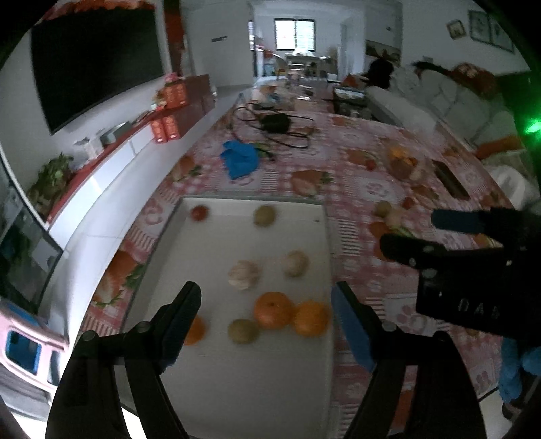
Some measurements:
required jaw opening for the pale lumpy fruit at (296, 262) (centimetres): 3.1
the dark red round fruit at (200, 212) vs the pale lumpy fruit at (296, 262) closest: pale lumpy fruit
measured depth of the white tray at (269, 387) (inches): 6.0
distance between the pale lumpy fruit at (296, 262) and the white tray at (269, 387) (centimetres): 13.5
